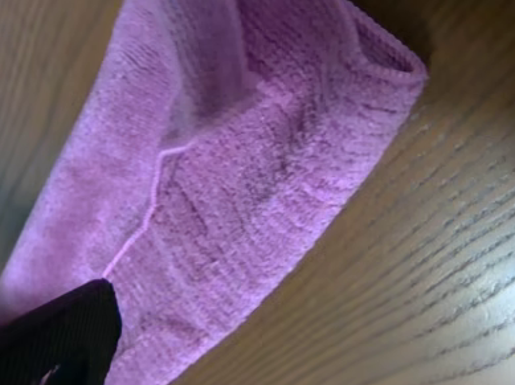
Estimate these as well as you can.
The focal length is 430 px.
1. Tell me the sideways distance I'd have to cover to line up with the purple cloth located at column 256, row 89. Use inches.
left 0.8
2. At what distance from the camera does the purple cloth appear, in inches?
5.4
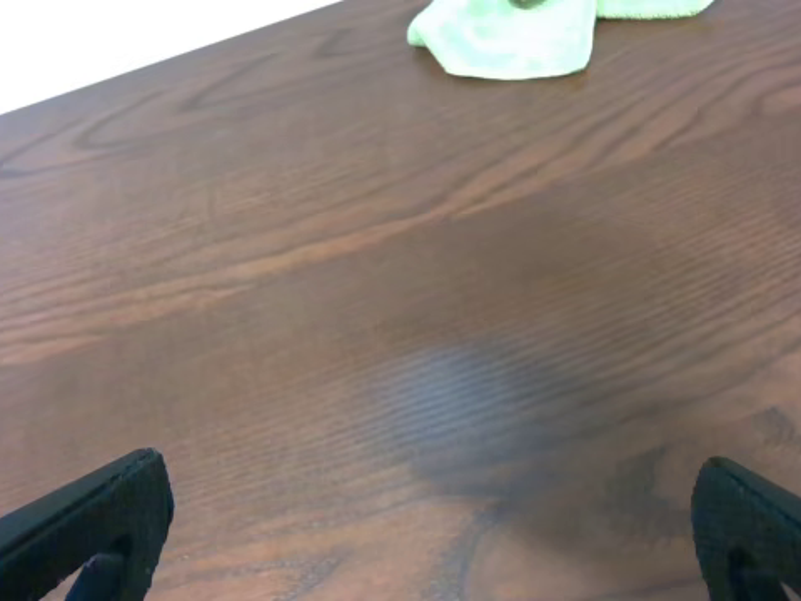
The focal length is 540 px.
3. Tell me the sideways distance I'd have to cover to line up with the green cloth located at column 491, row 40. Use inches.
right 2.0
4. At what distance from the camera does the green cloth appear, in inches?
17.4
